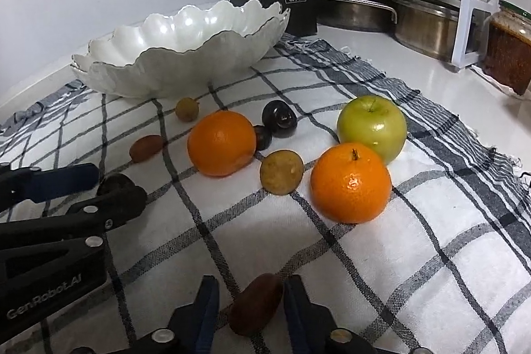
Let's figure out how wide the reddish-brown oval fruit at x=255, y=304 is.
That'd be about 0.7 in.
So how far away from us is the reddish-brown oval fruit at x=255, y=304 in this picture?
The reddish-brown oval fruit at x=255, y=304 sits about 4.5 in away.
